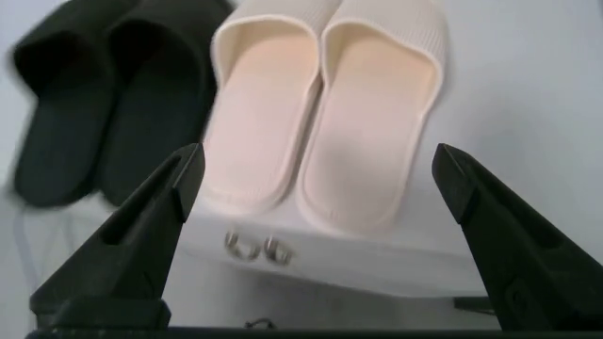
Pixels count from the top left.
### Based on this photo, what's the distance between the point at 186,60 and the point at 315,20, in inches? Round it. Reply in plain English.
The 3D distance between the point at 186,60 and the point at 315,20 comes to 6 inches.

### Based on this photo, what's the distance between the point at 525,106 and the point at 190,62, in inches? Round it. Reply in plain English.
The 3D distance between the point at 525,106 and the point at 190,62 comes to 12 inches.

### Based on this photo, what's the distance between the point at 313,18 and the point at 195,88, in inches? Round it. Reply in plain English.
The 3D distance between the point at 313,18 and the point at 195,88 comes to 5 inches.

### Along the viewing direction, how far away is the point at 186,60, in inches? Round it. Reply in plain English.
As far as I can tell, the point at 186,60 is 13 inches from the camera.

